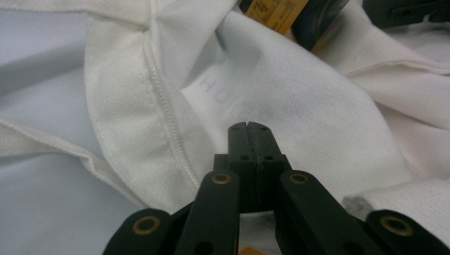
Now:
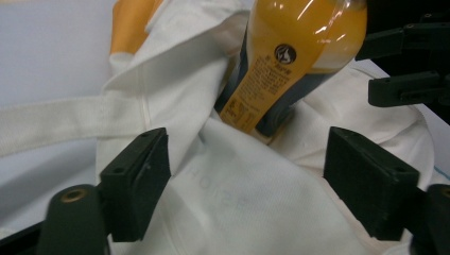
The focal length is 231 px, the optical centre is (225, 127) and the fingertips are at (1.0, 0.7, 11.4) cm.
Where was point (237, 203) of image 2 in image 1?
[258, 118]
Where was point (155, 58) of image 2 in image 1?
out of view
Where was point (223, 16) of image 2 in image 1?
out of view
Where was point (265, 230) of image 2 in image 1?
[293, 150]
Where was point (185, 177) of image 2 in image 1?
[198, 89]
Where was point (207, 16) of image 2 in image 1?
out of view
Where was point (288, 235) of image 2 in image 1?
[321, 158]
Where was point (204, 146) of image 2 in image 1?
[223, 53]
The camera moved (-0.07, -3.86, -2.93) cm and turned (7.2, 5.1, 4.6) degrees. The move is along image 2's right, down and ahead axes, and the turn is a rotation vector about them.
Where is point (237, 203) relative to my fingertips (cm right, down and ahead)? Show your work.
Match in image 1: (258, 118)
Lens distortion: small
Corrected for the turn = (258, 118) rotated by (-7.2, -5.1, -4.6) degrees = (238, 145)
Disparity in y = 145 − 203 = -58 px
Pixels from centre = 145 − 127 = 18 px
Depth = (focal length × move down − pixels from centre × move ahead) ÷ disparity = (231 × (-3.86) − 18 × (-2.93)) ÷ (-58) = (-891.66 − (-52.74)) ÷ (-58) = -838.92 ÷ (-58) = 14.5 cm
Right of the camera = (x − centre x) × depth ÷ focal length = (237 − 225) × 14.5 ÷ 231 = 0.8 cm
Down from the camera = (y − centre y) × depth ÷ focal length = (203 − 127) × 14.5 ÷ 231 = 4.8 cm
Offset = (right, down, depth) − fingertips = (0.8, 4.8, 14.5) − (1.0, 0.7, 11.4) = (-0.2, 4.1, 3.1) cm
Between the fingers? no
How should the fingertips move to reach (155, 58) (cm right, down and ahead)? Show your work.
Match in image 1: out of view, so can't triangulate
Depth by eye ≈ 14.7 cm
Right of the camera = (x − centre x) × depth ÷ focal length = (155 − 225) × 14.7 ÷ 231 = -4.5 cm
Down from the camera = (y − centre y) × depth ÷ focal length = (58 − 127) × 14.7 ÷ 231 = -4.4 cm
Offset = (right, down, depth) − fingertips = (-4.5, -4.4, 14.7) − (1.0, 0.7, 11.4) = (-5.5, -5.1, 3.3) cm
Between the fingers? no
